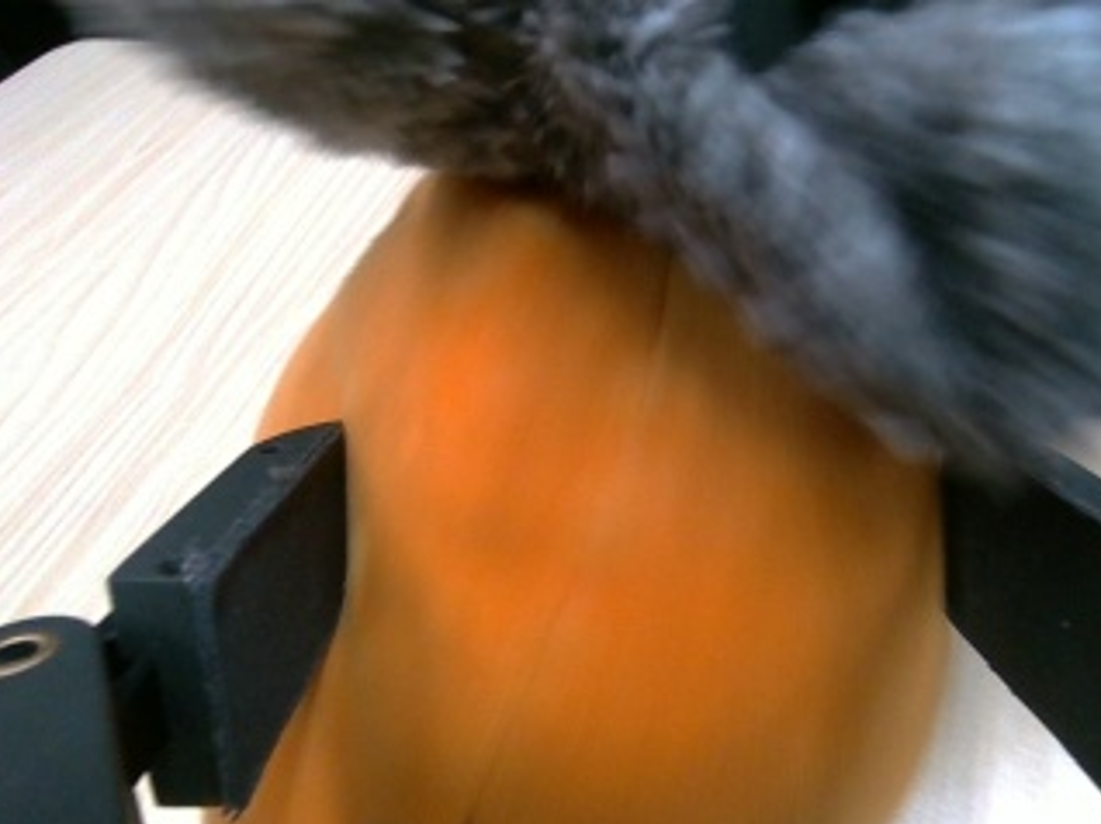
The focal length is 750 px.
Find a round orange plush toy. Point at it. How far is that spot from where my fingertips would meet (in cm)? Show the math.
Where the fingertips would meet: at (639, 465), depth ≈ 11.4 cm
Round orange plush toy: at (638, 652), depth ≈ 7.6 cm
Ahead = object depth - fingertip depth = 7.6 - 11.4 = -3.8 cm
Right of the fingertips ≈ -0.3 cm
Down from the fingertips ≈ 1.7 cm
Straight-line distance = sqrt(ahead^2 + right^2 + down^2) = sqrt((-3.8)^2 + (-0.3)^2 + 1.7^2) = 4.2 cm
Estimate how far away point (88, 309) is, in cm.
29.6
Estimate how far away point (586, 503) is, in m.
0.076
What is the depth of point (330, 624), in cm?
8.6
